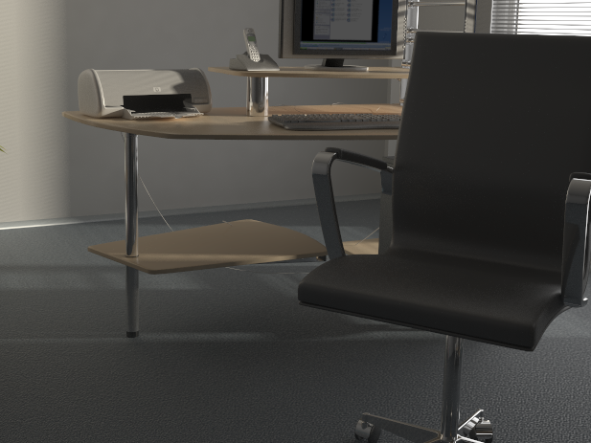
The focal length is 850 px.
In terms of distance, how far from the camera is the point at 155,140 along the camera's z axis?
4.58 meters

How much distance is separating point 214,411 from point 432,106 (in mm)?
1022

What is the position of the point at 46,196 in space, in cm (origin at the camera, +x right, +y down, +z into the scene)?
(-129, -13, 437)

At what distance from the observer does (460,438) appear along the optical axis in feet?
6.57

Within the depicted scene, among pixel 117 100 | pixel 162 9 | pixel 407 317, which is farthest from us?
pixel 162 9

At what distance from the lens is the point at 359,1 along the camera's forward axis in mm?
3125

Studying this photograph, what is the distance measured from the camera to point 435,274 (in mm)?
1800

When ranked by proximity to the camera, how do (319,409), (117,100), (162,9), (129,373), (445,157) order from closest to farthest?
1. (445,157)
2. (319,409)
3. (129,373)
4. (117,100)
5. (162,9)

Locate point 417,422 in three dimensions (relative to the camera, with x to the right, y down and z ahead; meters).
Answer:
(0.33, 0.54, 2.35)

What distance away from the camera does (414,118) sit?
6.99 feet

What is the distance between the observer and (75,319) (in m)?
3.05

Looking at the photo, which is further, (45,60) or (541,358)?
(45,60)

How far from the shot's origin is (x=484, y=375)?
267 cm

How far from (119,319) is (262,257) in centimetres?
60

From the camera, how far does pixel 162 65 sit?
14.8ft

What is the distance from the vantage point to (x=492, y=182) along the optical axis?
2.02 meters

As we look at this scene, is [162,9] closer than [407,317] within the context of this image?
No

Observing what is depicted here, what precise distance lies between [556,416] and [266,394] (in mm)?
814

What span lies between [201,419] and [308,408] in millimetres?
304

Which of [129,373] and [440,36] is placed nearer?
[440,36]

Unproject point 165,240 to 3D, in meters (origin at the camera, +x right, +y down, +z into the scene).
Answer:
(-0.47, 0.07, 3.05)

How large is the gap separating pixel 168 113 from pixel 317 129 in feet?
1.97

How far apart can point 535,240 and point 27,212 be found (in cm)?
304
